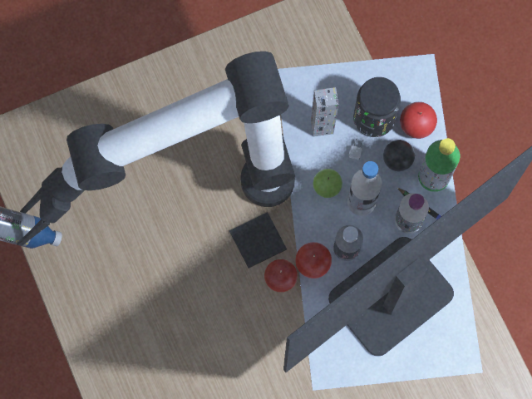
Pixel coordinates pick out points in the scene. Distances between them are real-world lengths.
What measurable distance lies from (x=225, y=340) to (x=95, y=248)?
1.096 ft

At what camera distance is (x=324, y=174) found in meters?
2.643

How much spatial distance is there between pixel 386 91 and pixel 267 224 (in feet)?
1.215

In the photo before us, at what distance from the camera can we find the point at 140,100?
2747 mm

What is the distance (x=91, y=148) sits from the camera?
2250mm

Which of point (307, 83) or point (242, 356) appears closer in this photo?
point (242, 356)

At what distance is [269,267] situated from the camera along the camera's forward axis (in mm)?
2592

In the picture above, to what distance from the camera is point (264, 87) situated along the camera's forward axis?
6.934ft

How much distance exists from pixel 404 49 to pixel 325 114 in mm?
1053

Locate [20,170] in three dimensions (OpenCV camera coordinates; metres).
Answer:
(-0.519, -0.061, 2.702)

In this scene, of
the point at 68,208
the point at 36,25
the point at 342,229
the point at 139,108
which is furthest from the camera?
the point at 36,25

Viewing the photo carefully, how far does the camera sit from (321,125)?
2660mm

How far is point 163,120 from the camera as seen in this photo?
2.196m

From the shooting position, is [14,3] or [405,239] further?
[14,3]

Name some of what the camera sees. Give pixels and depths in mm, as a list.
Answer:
- bottle (439,165): 2545 mm

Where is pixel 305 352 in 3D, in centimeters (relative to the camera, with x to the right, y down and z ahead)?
(7.4, 28.8, 239.9)

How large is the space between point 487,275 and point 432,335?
0.841m

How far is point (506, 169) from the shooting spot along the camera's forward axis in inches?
86.74
